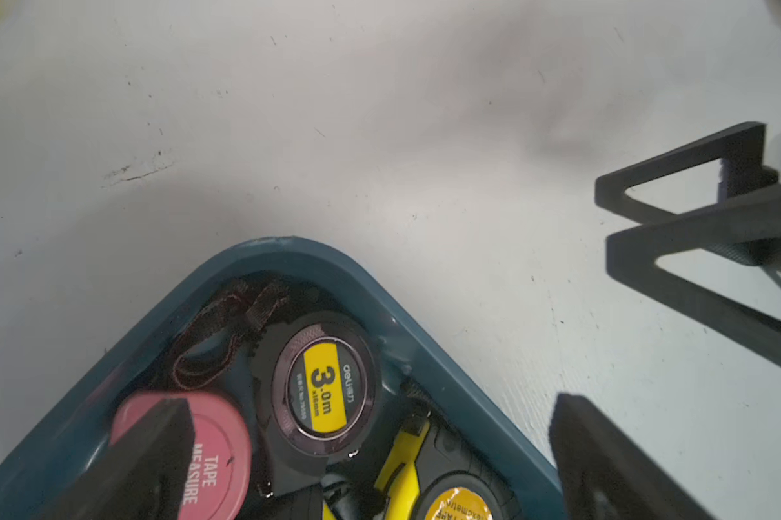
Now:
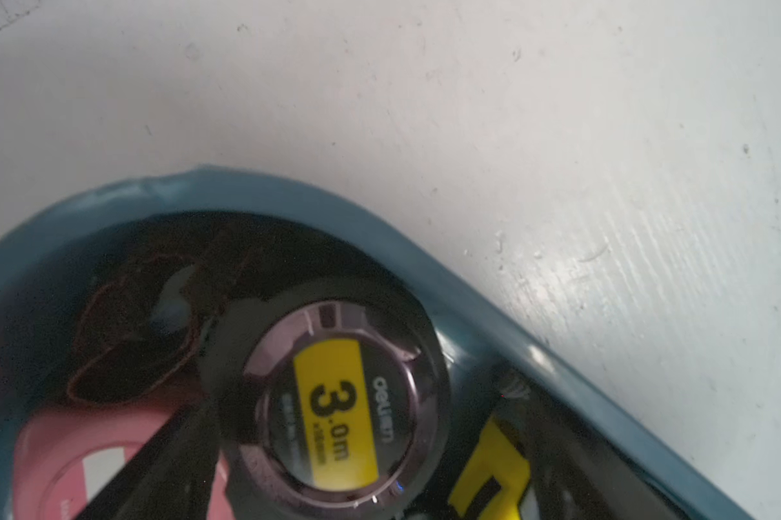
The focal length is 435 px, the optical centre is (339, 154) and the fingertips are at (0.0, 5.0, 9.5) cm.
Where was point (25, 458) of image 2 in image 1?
[123, 422]
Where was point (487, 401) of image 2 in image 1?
[399, 419]
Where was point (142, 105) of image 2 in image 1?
[218, 223]
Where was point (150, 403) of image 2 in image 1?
[206, 391]
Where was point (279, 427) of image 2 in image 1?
[295, 392]
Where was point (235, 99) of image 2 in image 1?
[268, 225]
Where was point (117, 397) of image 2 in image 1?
[191, 384]
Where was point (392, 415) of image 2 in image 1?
[352, 386]
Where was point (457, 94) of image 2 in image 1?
[384, 234]
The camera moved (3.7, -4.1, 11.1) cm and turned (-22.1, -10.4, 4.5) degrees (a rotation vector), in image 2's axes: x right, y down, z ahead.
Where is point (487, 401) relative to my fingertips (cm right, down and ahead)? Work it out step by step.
In image 1: (399, 419)
Lens distortion: small
Without the rotation = (399, 419) rotated by (22.1, 10.4, -4.5) degrees = (482, 223)
Disparity in y = 223 - 401 = -178 px
Pixels from centre = 223 - 154 = 69 px
Depth = (focal length * move down - pixels from centre * move ahead) / disparity = (435 * (-4.1) - 69 * 11.1) / (-178) = (-1783.5 - 765.9) / (-178) = -2549.4 / (-178) = 14.3 cm
Right of the camera ≈ 4.8 cm
Down from the camera ≈ 7.6 cm
Offset = (right, down, depth) - fingertips = (4.8, 7.6, 14.3) - (0.0, 5.0, 9.5) = (4.8, 2.6, 4.8) cm
Between the fingers? no
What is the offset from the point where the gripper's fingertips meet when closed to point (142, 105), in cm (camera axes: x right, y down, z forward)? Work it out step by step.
In image 1: (218, 223)
Lens distortion: small
Without the rotation = (218, 223) rotated by (22.1, 10.4, -4.5) degrees = (299, 59)
Disparity in x = 299 - 142 = 157 px
Pixels from centre = 299 - 339 = -40 px
Depth = (focal length * move right - pixels from centre * move ahead) / disparity = (435 * 3.7 - (-40) * 11.1) / 157 = (1609.5 - (-444)) / 157 = 2053.5 / 157 = 13.1 cm
Right of the camera = (x - centre x) * depth / focal length = (142 - 339) * 13.1 / 435 = -5.9 cm
Down from the camera = (y - centre y) * depth / focal length = (105 - 154) * 13.1 / 435 = -1.5 cm
Offset = (right, down, depth) - fingertips = (-5.9, -1.5, 13.1) - (0.0, 5.0, 9.5) = (-5.9, -6.5, 3.6) cm
Between the fingers? no
